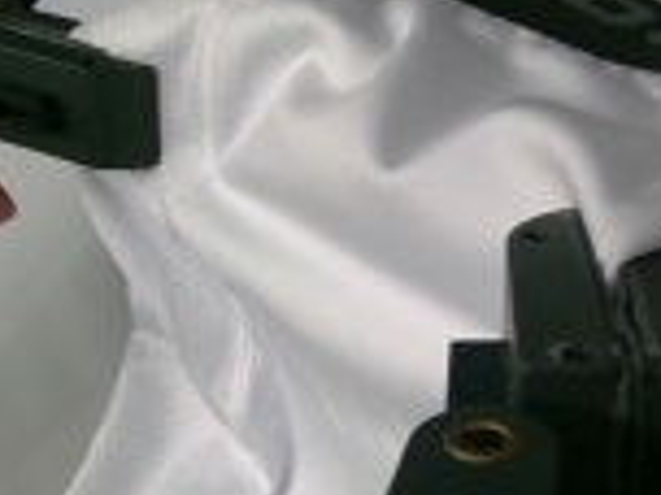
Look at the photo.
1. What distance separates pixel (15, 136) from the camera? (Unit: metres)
0.210 metres.
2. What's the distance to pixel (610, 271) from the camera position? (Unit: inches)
3.9 inches.
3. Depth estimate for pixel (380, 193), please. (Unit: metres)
0.151 metres.
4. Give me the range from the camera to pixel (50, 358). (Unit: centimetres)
35.7 centimetres.
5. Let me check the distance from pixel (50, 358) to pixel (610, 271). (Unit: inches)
11.4 inches.
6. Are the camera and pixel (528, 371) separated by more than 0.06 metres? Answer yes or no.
Yes.
